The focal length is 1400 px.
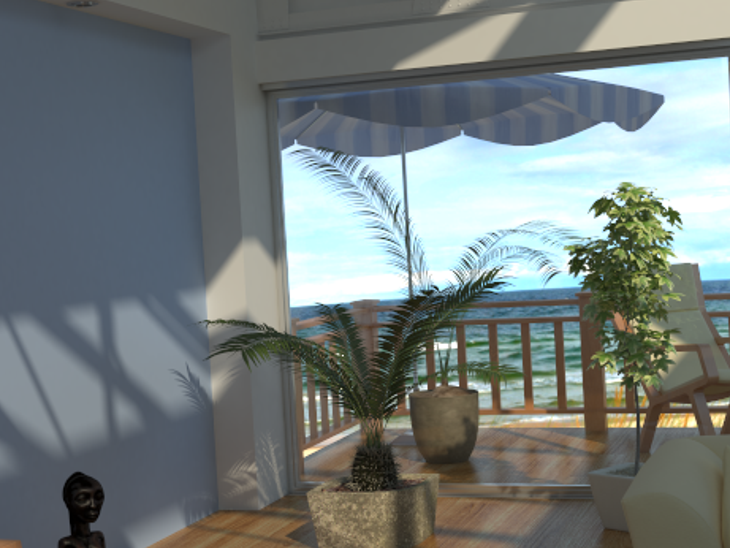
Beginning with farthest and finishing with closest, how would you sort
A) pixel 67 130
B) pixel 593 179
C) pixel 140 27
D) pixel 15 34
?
pixel 593 179 → pixel 140 27 → pixel 67 130 → pixel 15 34

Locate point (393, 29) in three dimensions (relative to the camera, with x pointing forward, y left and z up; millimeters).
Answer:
(6500, -129, 1128)

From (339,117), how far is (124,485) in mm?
2105

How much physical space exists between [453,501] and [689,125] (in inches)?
78.4

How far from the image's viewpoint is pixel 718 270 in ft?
20.5

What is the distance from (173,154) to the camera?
20.5 ft

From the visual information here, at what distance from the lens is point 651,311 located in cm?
567

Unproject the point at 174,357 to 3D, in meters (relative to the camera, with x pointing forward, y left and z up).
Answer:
(6.18, 0.84, -0.37)

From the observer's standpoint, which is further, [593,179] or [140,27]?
[593,179]

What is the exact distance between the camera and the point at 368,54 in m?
6.54

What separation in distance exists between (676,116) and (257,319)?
6.92ft

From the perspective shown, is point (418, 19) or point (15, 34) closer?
point (15, 34)

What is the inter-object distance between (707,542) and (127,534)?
3.06 m

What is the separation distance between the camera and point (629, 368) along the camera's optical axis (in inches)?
227

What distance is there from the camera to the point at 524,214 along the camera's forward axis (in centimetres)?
648

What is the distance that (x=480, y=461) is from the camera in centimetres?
660

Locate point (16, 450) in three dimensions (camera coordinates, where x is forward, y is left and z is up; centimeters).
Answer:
(491, 123, -63)

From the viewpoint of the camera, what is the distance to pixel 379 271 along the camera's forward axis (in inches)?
264

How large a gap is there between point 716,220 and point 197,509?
2.64 meters

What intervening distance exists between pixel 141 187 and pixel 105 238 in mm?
408

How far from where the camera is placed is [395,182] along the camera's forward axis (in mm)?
6661

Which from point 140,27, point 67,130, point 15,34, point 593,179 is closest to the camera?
point 15,34
